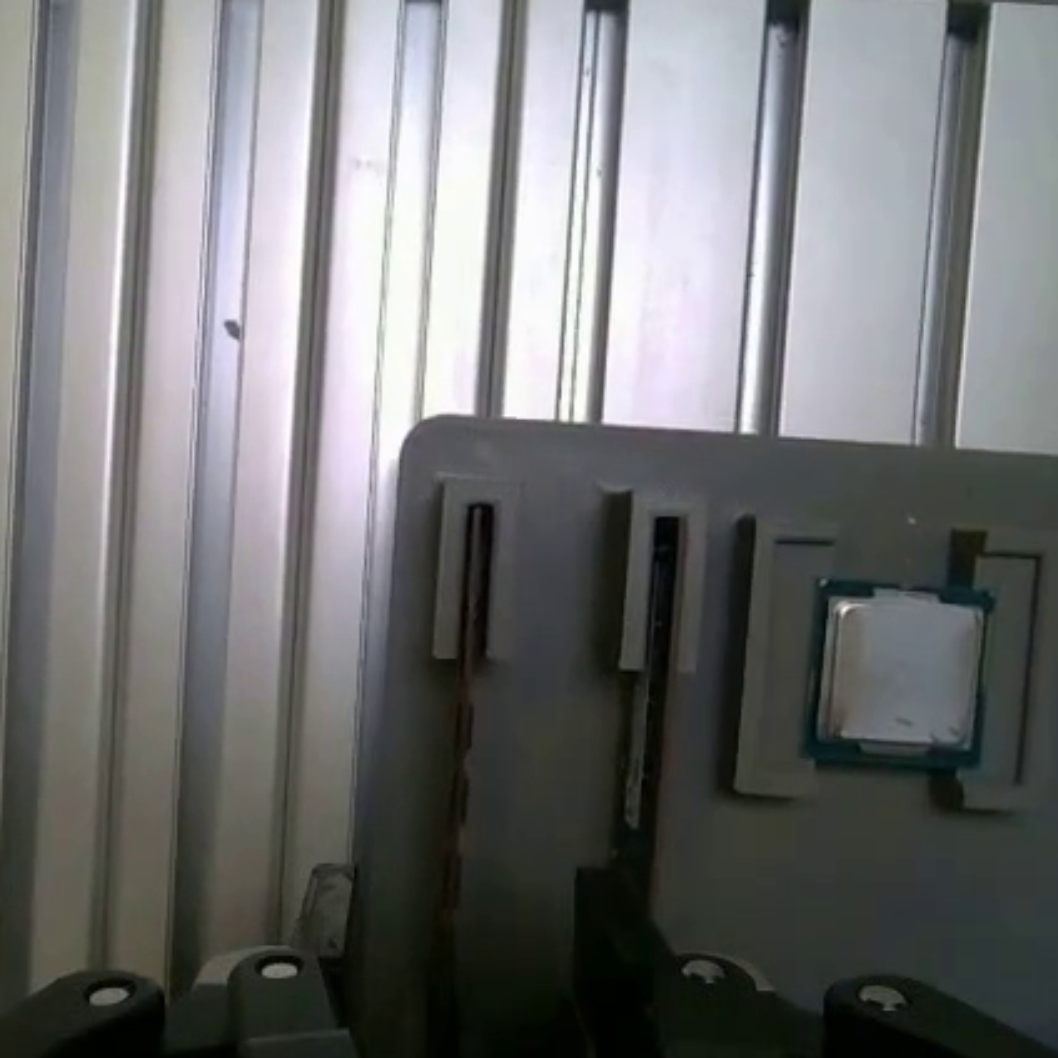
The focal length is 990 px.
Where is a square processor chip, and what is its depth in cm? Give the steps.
Position in the image: (899, 652)
Opposite edges: (892, 764), (904, 588)
Apparent size = sqrt((904 - 892)**2 + (764 - 588)**2) = 176 px
Real size ~ 3.6 cm
Distance = focal length * real size / apparent size = 990 * 3.6 / 176 = 20.2 cm
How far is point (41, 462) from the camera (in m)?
0.215
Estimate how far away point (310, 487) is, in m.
0.216
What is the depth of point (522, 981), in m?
0.214
